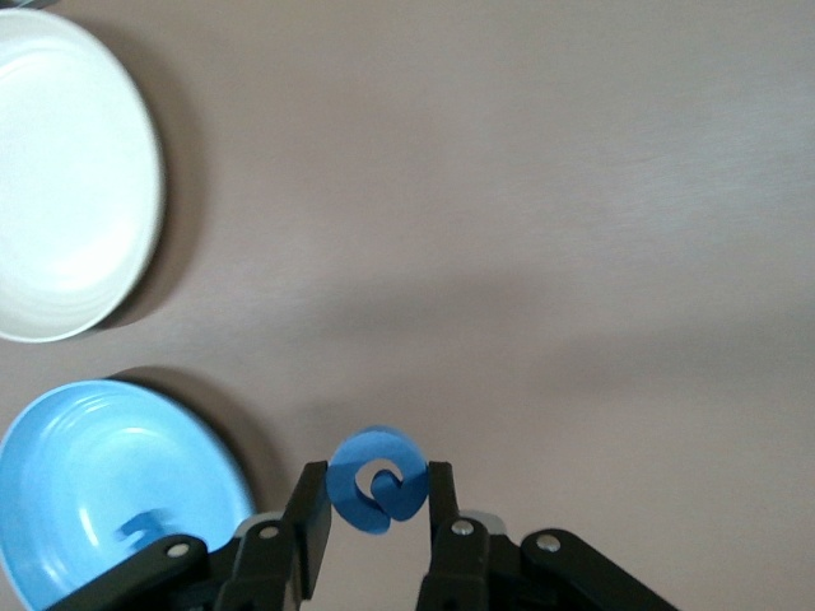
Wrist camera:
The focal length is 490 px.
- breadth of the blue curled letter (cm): 3.0
